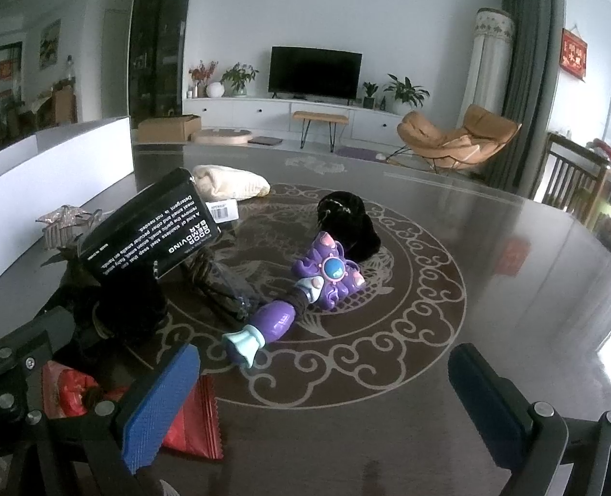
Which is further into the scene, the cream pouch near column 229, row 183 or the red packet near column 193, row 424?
The cream pouch.
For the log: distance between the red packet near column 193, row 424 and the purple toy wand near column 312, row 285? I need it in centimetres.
Around 12.6 cm.
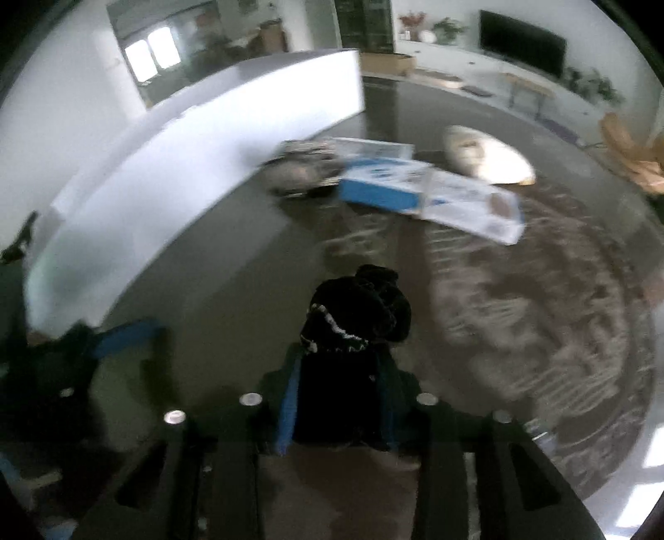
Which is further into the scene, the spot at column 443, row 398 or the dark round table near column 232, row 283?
The dark round table near column 232, row 283.
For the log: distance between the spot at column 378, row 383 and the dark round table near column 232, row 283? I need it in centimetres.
Around 13.6 cm.
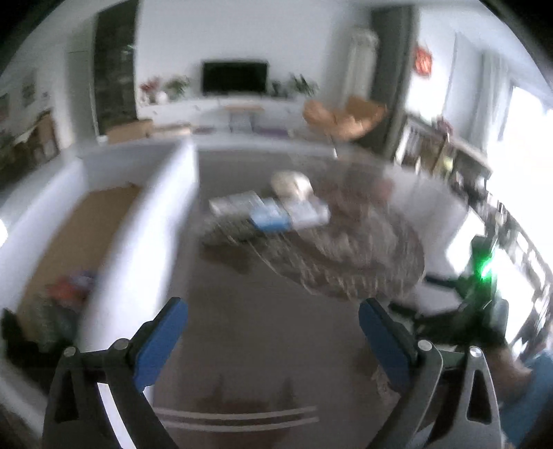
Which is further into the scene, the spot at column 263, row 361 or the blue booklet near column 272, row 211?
The blue booklet near column 272, row 211.
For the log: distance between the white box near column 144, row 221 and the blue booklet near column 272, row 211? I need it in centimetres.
Around 20.0 cm.
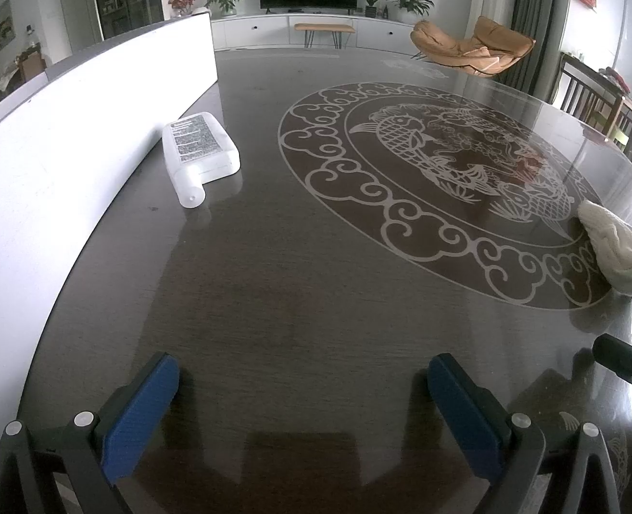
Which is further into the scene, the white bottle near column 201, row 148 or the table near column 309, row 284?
The white bottle.
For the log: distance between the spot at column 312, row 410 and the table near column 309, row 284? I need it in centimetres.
Around 6.0 cm.
